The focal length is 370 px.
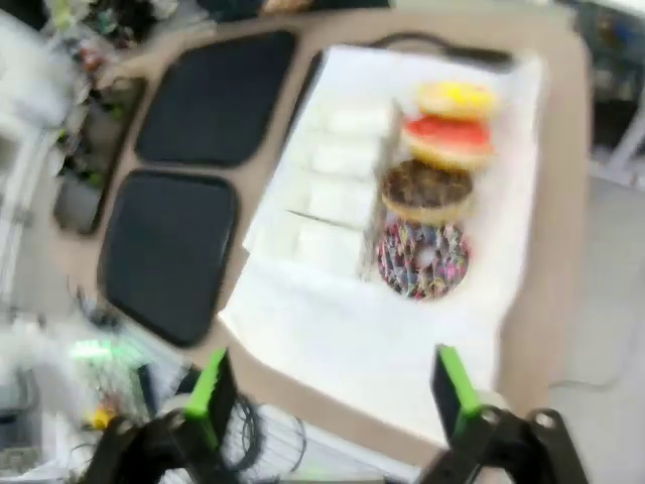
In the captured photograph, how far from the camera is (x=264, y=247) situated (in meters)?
0.429

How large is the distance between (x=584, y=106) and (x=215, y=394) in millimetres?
453

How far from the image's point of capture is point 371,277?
0.374 meters

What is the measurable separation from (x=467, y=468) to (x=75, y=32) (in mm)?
3160

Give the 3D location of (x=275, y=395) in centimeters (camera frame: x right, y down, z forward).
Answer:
(-6.0, 18.4, 43.1)

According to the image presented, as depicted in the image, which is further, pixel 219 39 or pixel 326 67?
pixel 219 39

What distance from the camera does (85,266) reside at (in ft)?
2.238

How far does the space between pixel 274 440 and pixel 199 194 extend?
0.439 metres

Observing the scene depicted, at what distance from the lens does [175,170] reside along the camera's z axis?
58.7cm

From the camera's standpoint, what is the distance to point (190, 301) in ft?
1.691

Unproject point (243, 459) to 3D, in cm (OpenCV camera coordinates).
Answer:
(-15.0, 39.5, 59.8)

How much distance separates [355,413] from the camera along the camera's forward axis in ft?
1.253

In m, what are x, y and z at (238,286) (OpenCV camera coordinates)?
(-0.105, 0.046, 0.442)

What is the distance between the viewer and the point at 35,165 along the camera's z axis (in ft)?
8.242

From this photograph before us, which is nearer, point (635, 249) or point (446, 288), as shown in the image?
point (446, 288)

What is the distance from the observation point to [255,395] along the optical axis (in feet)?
1.454

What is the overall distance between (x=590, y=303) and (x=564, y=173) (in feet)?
2.010

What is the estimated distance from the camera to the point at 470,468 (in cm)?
6.6

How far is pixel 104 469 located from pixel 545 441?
0.372 ft

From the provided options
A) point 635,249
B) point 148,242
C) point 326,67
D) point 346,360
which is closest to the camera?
point 346,360

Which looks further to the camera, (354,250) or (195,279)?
(195,279)

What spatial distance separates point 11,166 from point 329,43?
10.956ft

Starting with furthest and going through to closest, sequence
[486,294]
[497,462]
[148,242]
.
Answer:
[148,242] → [486,294] → [497,462]
